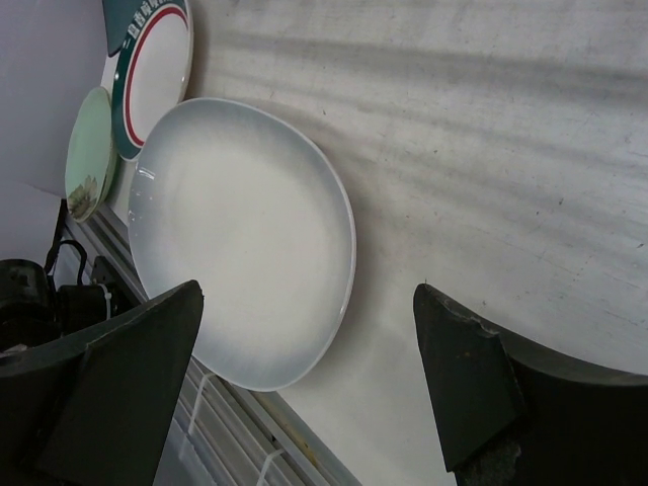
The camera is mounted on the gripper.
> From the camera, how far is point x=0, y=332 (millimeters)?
~388mm.
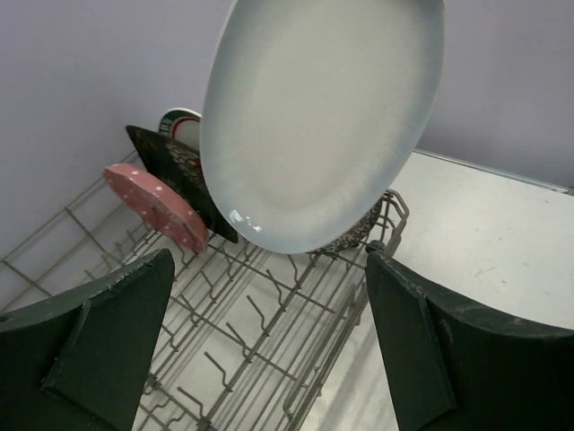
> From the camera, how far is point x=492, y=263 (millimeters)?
~563mm.
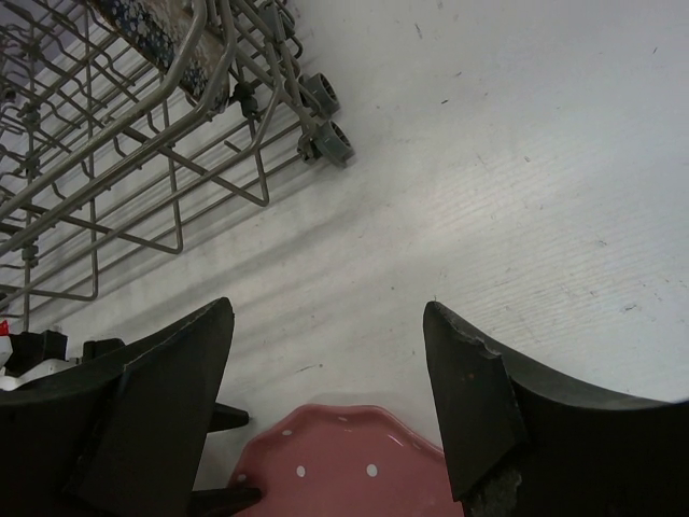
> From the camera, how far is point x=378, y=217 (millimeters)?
~295mm.
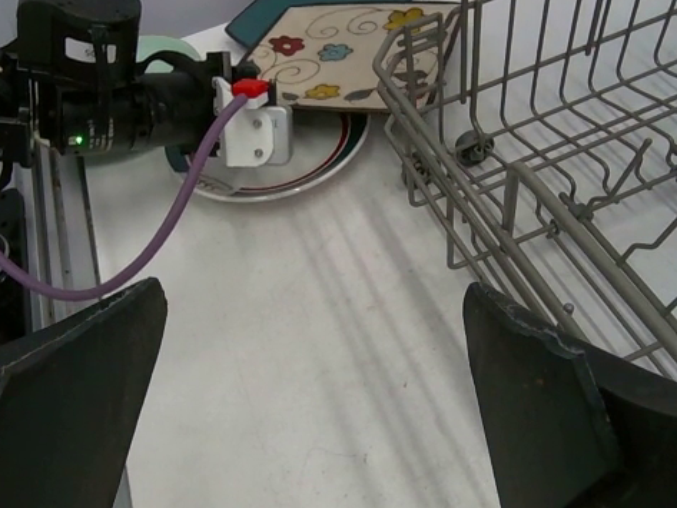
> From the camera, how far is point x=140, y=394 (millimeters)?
~134mm.
